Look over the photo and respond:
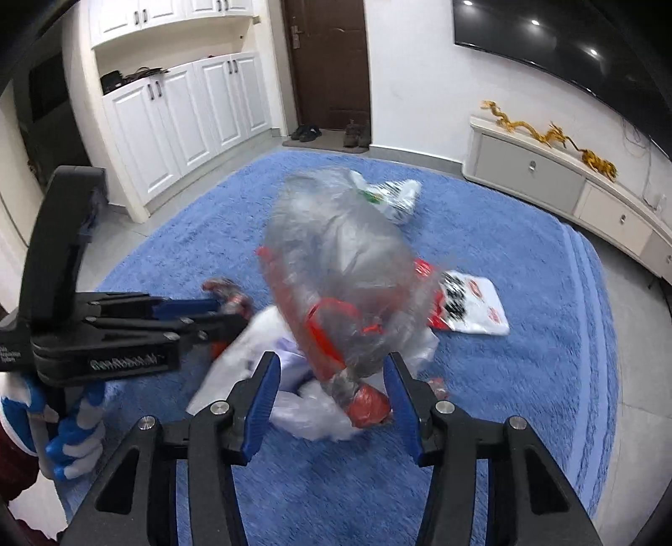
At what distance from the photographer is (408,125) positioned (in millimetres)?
1243

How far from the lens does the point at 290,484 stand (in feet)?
0.389

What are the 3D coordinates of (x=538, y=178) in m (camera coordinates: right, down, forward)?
(0.959, -0.529, 0.825)

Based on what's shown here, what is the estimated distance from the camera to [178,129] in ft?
4.084

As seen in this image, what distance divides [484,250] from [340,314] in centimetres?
19.6

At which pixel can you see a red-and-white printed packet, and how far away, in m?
(471, 309), 0.174 m

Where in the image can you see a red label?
(439, 301)

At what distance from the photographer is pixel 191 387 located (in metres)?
0.161

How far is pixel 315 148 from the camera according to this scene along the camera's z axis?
1.715 metres

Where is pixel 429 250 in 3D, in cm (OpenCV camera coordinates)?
(9.2, -4.0, 23.1)

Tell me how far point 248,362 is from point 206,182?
1.830 meters

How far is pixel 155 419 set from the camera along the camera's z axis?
6.1 cm

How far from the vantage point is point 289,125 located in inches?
78.36

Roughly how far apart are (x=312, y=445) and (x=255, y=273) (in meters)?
0.158

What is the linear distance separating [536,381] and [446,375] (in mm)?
77

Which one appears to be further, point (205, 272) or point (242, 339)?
point (205, 272)

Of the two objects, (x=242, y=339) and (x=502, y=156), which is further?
(x=502, y=156)

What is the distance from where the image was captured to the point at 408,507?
103mm

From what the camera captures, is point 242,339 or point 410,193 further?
point 410,193
